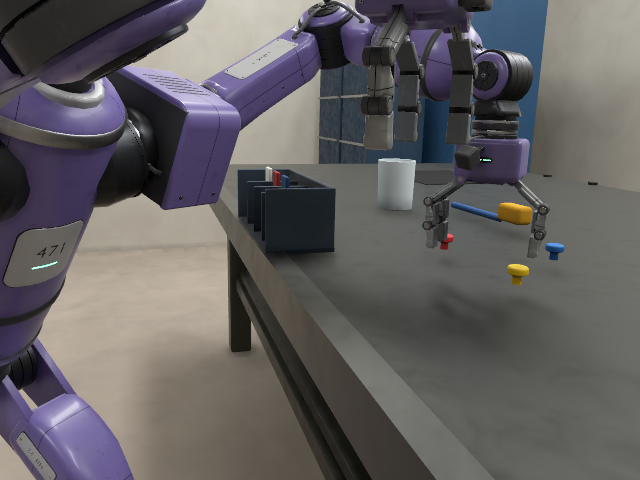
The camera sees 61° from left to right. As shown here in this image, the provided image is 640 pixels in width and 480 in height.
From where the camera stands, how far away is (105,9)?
0.701 feet

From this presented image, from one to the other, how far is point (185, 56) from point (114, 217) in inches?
55.81

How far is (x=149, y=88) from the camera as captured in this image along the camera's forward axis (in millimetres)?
733

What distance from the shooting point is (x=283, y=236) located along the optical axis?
0.98m

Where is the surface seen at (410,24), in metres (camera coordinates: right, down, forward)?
(0.077, -0.183, 0.465)

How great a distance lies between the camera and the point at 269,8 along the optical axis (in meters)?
4.45

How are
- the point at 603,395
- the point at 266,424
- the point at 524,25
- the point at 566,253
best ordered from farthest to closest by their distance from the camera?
the point at 524,25, the point at 266,424, the point at 566,253, the point at 603,395

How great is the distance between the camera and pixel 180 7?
234 mm

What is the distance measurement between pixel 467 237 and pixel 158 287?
284.5cm

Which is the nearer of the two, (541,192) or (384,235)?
(384,235)

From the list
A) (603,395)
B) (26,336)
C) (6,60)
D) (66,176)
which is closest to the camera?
(6,60)

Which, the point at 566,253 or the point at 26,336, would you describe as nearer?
the point at 26,336

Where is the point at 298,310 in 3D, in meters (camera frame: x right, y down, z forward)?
(-0.029, 0.096, 0.746)

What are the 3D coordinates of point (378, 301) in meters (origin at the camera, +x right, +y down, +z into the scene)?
(0.081, 0.085, 0.758)

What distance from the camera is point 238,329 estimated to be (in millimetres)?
2655

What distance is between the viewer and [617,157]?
14.203ft

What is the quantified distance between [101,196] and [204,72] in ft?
13.11

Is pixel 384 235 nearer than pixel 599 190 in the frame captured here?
Yes

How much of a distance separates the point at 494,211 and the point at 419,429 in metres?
1.14

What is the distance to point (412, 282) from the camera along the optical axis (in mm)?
847

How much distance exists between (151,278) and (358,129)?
1.77 meters

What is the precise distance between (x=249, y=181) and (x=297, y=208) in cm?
25.4

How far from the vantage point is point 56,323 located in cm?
299.2
